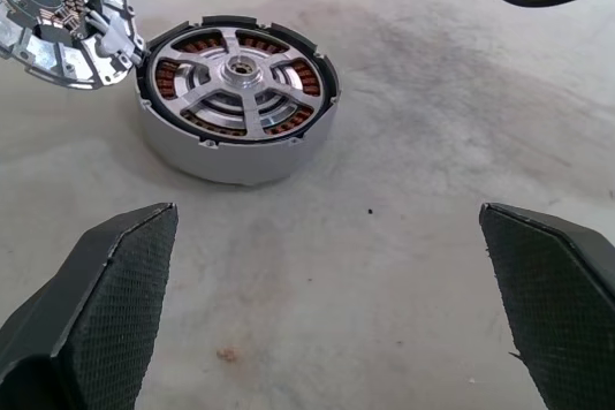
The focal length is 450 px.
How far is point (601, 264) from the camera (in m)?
0.07
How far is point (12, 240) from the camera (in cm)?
18.0
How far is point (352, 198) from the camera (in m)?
0.22
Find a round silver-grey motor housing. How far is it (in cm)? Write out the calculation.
Pixel: (237, 93)
Edges: (138, 77), (331, 123)
Apparent size = √((331 − 138)² + (123 − 77)²) = 198 px
True size ≈ 9.3 cm
Distance from the camera = focal length × true size ÷ apparent size = 450 × 9.3 ÷ 198 = 21.1 cm
